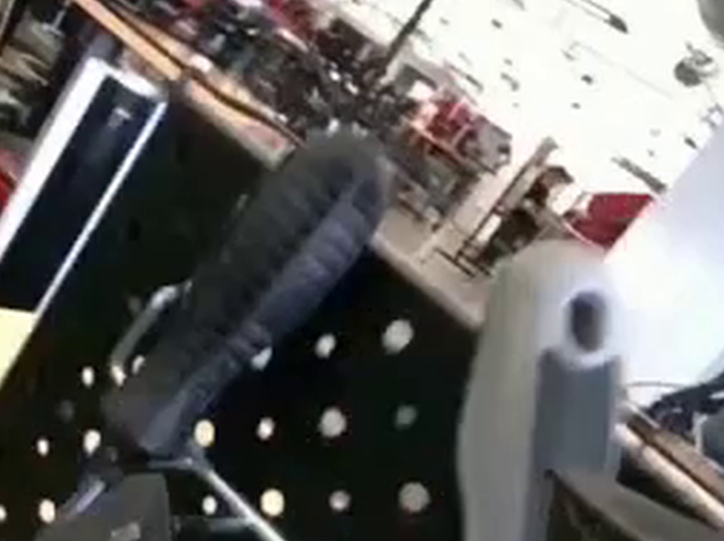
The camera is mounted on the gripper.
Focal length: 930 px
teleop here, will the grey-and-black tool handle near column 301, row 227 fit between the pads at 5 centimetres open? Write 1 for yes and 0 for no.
1
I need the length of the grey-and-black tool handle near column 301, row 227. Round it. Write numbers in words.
eight centimetres
